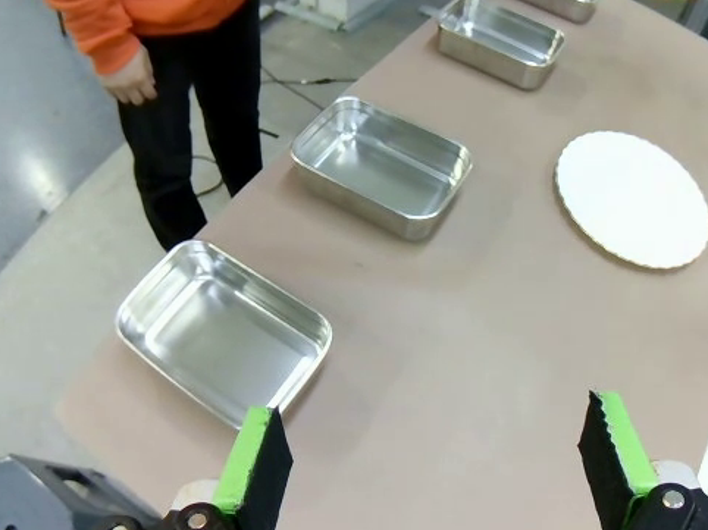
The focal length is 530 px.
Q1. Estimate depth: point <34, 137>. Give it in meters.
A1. Point <34, 137> is at a depth of 1.90 meters.

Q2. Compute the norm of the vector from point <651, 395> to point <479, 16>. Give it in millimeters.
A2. The Euclidean distance from point <651, 395> to point <479, 16> measures 633 millimeters.

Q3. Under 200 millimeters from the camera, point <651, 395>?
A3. no

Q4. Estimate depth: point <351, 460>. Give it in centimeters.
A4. From the viewpoint of this photo, point <351, 460> is 46 centimeters away.

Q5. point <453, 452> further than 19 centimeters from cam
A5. yes

